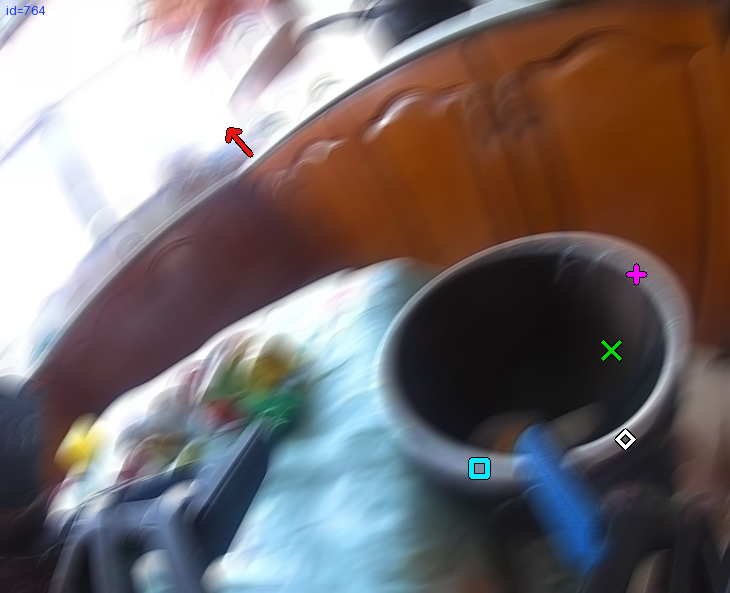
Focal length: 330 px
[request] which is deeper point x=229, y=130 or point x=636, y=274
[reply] point x=229, y=130
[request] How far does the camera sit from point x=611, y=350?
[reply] 9in
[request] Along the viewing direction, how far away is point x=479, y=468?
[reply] 5in
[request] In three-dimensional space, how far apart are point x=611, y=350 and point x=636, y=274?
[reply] 3in
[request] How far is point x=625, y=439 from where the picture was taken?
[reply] 4in
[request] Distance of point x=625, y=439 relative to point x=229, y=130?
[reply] 100in
